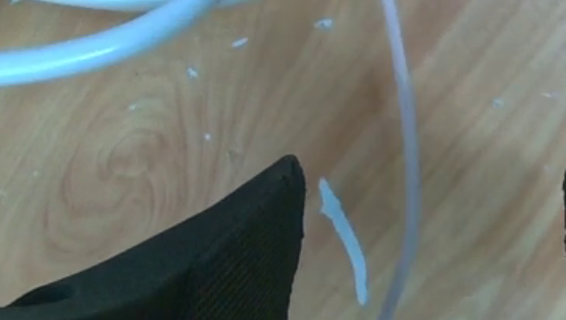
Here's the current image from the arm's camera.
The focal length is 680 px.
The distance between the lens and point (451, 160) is 166 mm.
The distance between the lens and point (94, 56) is 143 mm.
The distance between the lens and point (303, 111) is 170 mm.
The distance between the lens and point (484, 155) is 164 mm.
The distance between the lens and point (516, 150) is 162 mm.
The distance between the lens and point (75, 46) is 143 mm.
